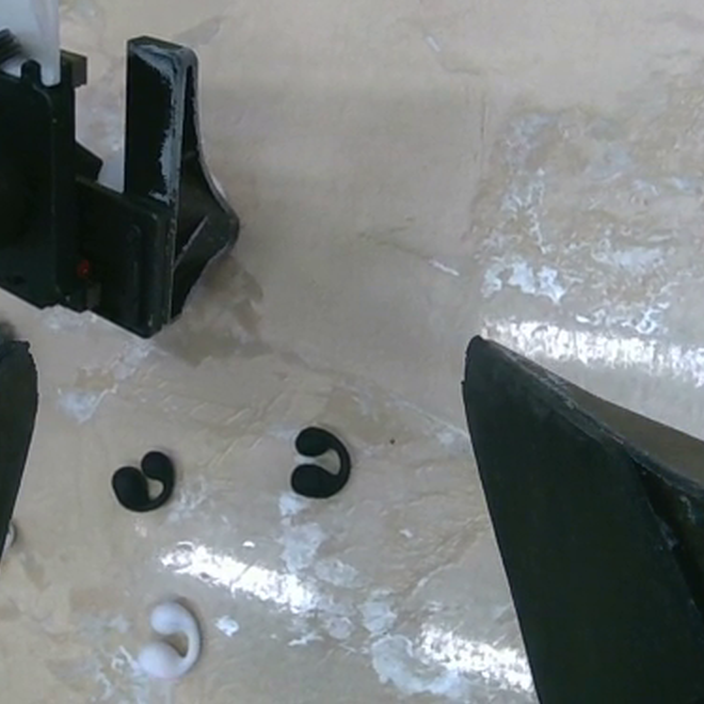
### Tell me which way, left or right, the TCP should go for the white earbud @ (160, 661).
left

### Would the black earbud @ (132, 492) remain out ahead of the end effector after it moves 9 centimeters forward? Yes or no?
no

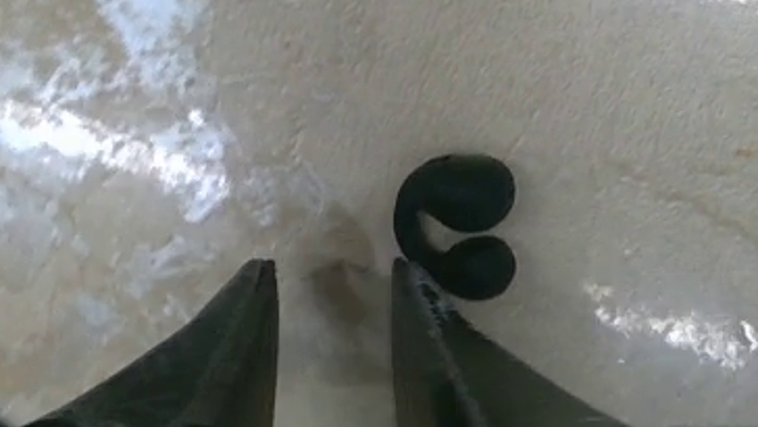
### Tell me which way, left or right, the TCP should go for the black earbud.
right

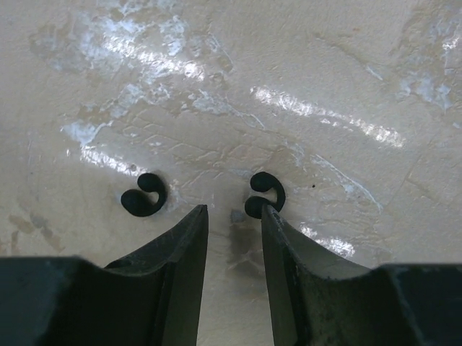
### Tell me which way, left or right, the TCP should go for the glossy black earbud @ (137, 203).
left

